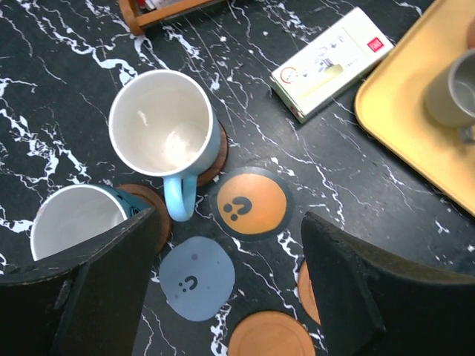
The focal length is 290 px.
Operator: If this image were projected onto a see-through screen, is the small box at (x=342, y=55) on the right or left for viewers on the projector's side?
Robot: right
Operator: Could a small rightward step, from the camera's view, help line the gripper up with the light blue cup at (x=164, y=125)?
Robot: no
Operator: If a vertical line through the gripper splits the frame and I delete the piece lacking the light blue cup, is it the right or left piece that gets deleted?
Robot: right
